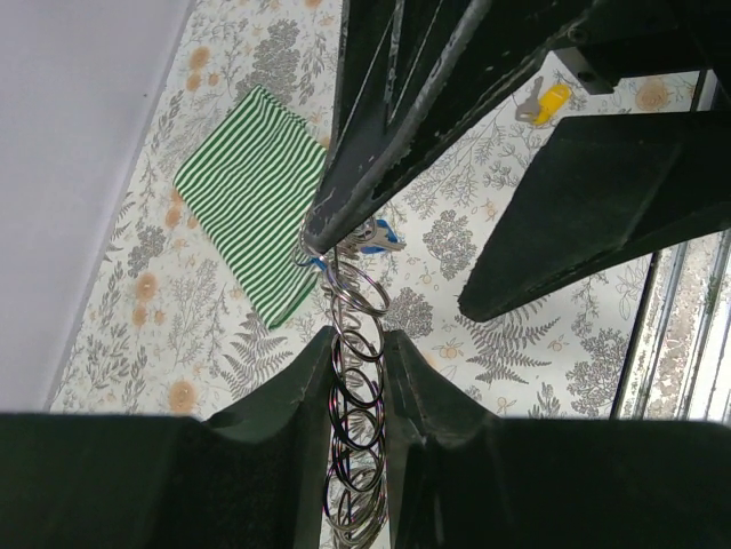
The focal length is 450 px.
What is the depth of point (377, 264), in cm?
49.9
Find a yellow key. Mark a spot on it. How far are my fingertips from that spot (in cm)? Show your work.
Where the fingertips would meet: pixel (356, 336), depth ≈ 14.9 cm
Yellow key: pixel (556, 96), depth ≈ 45.5 cm
Ahead = object depth − fingertip depth = 45.5 − 14.9 = 30.6 cm
Right of the fingertips ≈ 19.9 cm
Down from the fingertips ≈ -20.8 cm
Straight-line distance = √(ahead² + right² + down²) = √(30.6² + 19.9² + (-20.8)²) = 42.0 cm
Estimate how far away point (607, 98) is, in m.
0.439
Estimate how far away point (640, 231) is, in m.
0.117
